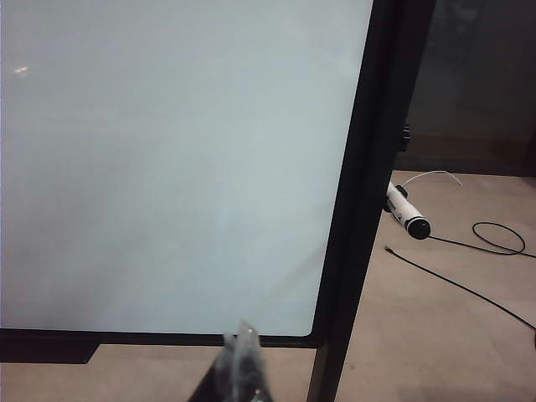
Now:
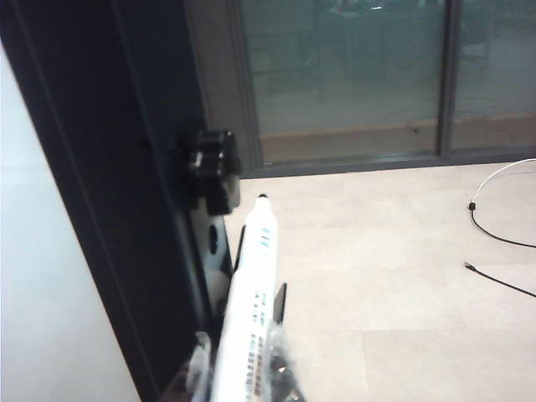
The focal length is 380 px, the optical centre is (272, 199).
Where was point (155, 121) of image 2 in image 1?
[406, 116]
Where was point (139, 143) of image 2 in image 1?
[401, 122]
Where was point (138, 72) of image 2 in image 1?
[409, 103]
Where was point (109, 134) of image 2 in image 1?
[394, 118]
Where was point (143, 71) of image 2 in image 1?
[409, 102]
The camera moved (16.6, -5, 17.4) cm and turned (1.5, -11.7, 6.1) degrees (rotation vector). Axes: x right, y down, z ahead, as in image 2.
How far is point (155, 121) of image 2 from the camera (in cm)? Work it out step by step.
Same point in image 1: (406, 116)
Lens distortion: small
With the camera's turn undone = (406, 116) rotated by (-1.5, 11.7, -6.1) degrees = (490, 99)
Disparity in x = 490 - 155 = 335 px
Pixels from centre = 490 - 272 = 218 px
Depth = (focal length · move right - pixels from centre · move ahead) / disparity = (380 · 16.6 - 218 · 17.4) / 335 = (6308 - 3793.2) / 335 = 2514.8 / 335 = 7.5 cm
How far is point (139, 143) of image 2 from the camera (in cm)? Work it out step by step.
Same point in image 1: (401, 122)
Lens distortion: small
With the camera's turn undone = (401, 122) rotated by (-1.5, 11.7, -6.1) degrees = (485, 107)
Disparity in x = 485 - 139 = 346 px
Pixels from centre = 485 - 272 = 213 px
Depth = (focal length · move right - pixels from centre · move ahead) / disparity = (380 · 16.6 - 213 · 17.4) / 346 = (6308 - 3706.2) / 346 = 2601.8 / 346 = 7.5 cm
